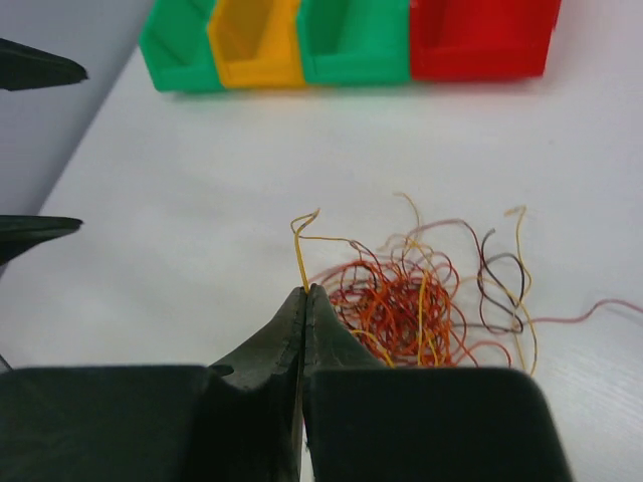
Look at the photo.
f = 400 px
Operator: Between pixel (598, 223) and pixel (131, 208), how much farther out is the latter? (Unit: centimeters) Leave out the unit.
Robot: 22.1
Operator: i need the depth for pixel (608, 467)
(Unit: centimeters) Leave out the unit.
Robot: 27.1
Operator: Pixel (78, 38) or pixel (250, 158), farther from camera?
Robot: pixel (78, 38)
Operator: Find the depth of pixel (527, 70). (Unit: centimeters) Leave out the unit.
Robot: 35.1
